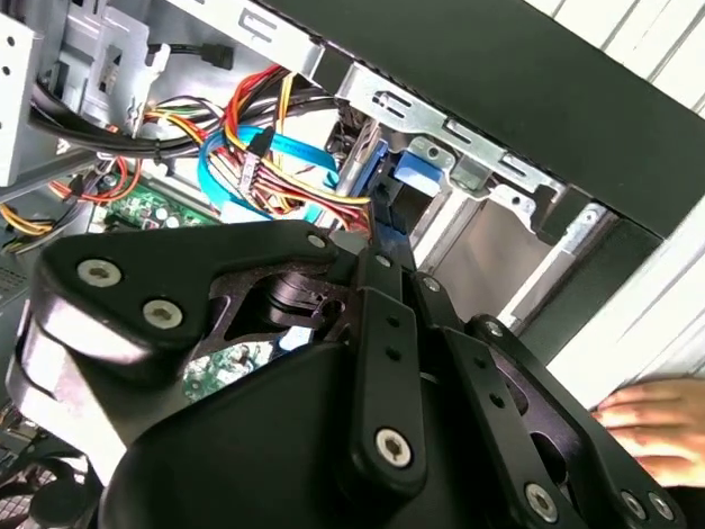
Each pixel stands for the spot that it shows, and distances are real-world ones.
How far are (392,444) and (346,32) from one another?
0.379ft

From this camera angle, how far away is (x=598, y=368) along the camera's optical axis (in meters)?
0.387

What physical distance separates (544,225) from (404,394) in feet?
0.349

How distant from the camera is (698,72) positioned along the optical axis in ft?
0.926

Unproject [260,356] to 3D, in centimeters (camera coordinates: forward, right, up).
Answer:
(38.1, -7.9, -7.8)

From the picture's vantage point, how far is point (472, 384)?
3.43 inches

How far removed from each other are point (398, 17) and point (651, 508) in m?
0.133

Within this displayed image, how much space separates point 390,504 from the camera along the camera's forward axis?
0.060 m

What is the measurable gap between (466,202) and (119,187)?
0.802ft

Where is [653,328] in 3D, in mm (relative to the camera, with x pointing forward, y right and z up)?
(365, 250, -53)

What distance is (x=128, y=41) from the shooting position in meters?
0.238

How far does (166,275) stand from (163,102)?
0.248m

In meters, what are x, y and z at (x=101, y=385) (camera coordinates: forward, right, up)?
(0.067, -0.038, -0.018)

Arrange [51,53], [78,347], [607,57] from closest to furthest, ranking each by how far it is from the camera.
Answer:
[78,347], [607,57], [51,53]

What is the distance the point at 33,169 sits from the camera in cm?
23.7

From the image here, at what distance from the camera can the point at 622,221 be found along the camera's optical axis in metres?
0.150

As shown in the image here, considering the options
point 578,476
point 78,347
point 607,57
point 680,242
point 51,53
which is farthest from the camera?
point 680,242

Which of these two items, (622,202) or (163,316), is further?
(622,202)

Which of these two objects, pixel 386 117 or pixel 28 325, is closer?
pixel 28 325

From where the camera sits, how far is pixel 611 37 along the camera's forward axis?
276 mm

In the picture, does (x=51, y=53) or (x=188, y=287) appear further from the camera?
(x=51, y=53)

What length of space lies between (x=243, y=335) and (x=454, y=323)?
0.053 metres

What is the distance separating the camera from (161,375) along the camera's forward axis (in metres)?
0.070
